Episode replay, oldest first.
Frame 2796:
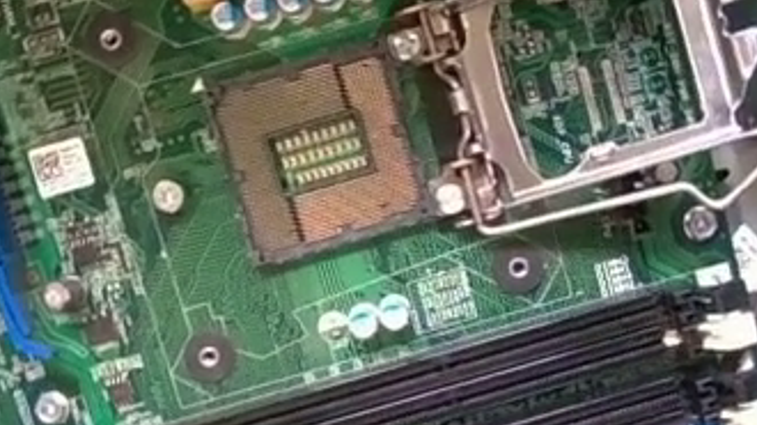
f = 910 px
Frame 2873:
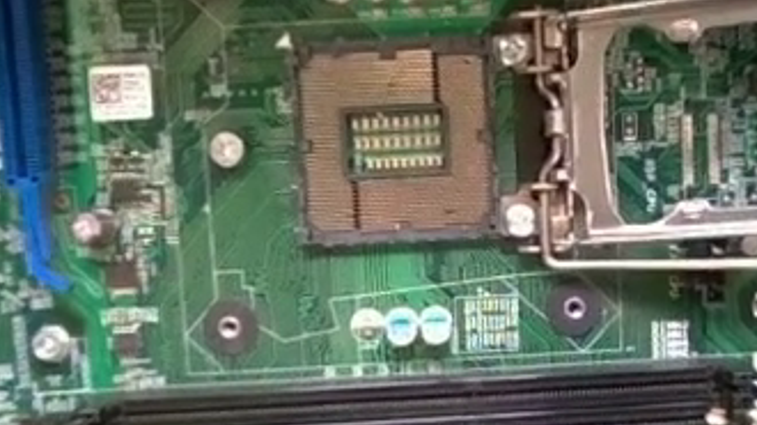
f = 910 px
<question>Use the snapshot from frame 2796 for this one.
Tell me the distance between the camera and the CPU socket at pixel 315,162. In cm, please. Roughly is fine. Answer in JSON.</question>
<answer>{"result_cm": 21}</answer>
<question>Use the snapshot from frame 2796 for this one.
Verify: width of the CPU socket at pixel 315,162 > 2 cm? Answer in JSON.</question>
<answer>{"result": true}</answer>
